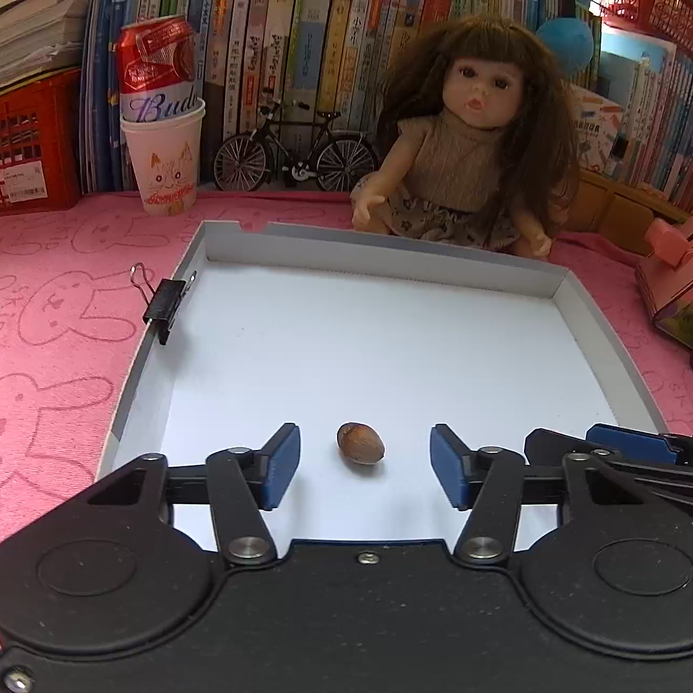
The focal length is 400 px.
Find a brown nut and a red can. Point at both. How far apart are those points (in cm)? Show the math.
Brown nut: at (360, 442), depth ≈ 18.0 cm
Red can: at (157, 66), depth ≈ 22.2 cm
Difference across the image ≈ 30.2 cm
Depth difference = 22.2 − 18.0 = 4.2 cm
Straight-line distance = √(difference across the image² + depth difference²) = √(30.2² + 4.2²) = 30.5 cm
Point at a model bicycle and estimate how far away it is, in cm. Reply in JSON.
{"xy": [300, 171], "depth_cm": 38.2}
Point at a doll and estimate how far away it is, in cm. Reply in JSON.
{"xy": [470, 143], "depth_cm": 30.6}
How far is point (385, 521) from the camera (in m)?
0.169
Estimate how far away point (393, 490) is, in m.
0.181
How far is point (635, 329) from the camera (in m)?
0.338
